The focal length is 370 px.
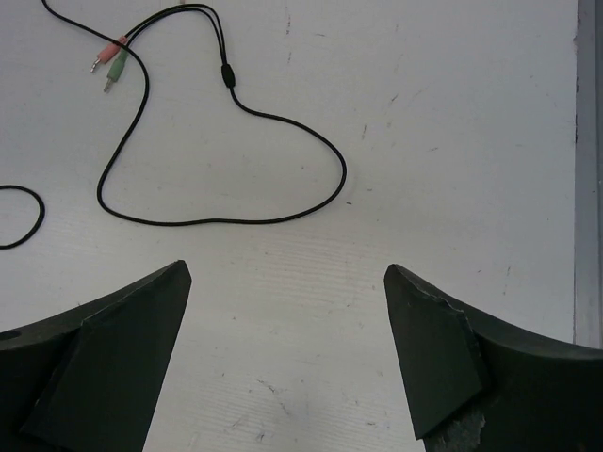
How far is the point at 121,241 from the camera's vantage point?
0.311 m

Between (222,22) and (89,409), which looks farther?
(222,22)

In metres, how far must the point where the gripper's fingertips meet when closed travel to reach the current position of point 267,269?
0.155

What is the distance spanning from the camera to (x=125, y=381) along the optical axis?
0.321 feet

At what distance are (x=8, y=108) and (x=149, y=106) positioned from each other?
134 millimetres

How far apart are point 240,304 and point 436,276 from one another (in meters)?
0.159

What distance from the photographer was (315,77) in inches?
13.43

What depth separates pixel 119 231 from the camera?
1.028ft

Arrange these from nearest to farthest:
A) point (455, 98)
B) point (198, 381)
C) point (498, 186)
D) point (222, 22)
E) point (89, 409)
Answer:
point (89, 409) → point (198, 381) → point (498, 186) → point (455, 98) → point (222, 22)

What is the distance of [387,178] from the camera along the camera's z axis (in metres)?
0.317

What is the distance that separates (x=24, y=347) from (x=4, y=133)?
37.2 centimetres

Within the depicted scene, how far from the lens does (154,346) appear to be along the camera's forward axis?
118 mm

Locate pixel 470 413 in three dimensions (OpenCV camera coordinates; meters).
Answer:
(0.036, 0.039, 0.079)

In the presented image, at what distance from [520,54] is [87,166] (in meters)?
0.411

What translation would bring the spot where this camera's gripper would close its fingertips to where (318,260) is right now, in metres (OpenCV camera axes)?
(0.020, 0.007, 0.153)

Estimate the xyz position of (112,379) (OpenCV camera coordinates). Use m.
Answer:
(-0.047, 0.037, 0.091)

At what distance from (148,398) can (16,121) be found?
0.350m

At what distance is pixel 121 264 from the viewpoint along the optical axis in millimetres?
307

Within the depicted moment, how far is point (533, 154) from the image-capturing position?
12.54 inches

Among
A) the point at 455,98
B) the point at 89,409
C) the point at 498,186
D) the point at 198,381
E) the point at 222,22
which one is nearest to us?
the point at 89,409

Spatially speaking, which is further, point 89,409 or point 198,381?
point 198,381

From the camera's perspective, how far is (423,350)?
0.107 m

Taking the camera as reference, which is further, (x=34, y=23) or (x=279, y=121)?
(x=34, y=23)

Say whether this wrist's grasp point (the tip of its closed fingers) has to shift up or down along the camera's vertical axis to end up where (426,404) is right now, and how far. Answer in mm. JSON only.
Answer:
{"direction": "down", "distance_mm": 33}

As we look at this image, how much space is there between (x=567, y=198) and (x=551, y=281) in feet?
0.243

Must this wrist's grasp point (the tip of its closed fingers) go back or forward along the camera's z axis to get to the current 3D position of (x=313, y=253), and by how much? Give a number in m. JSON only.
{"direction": "forward", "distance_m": 0.155}

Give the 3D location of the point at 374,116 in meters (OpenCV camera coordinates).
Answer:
(0.065, -0.104, 0.331)
